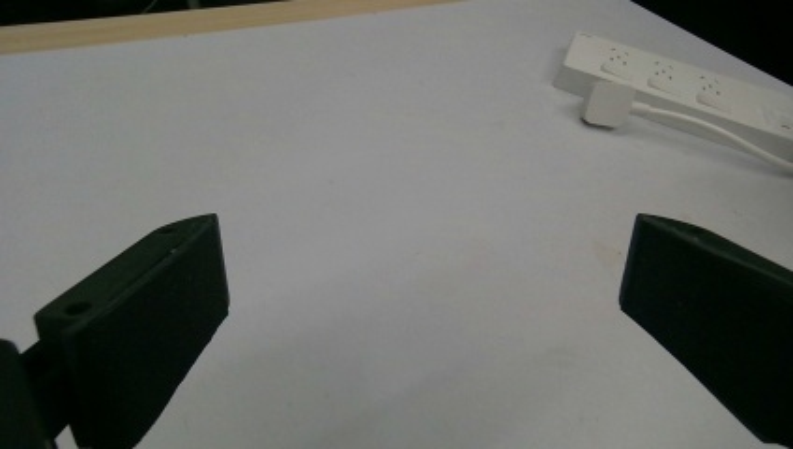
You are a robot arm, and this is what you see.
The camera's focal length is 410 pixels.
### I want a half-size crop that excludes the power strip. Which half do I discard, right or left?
Right.

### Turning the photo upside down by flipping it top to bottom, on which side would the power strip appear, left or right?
Right.

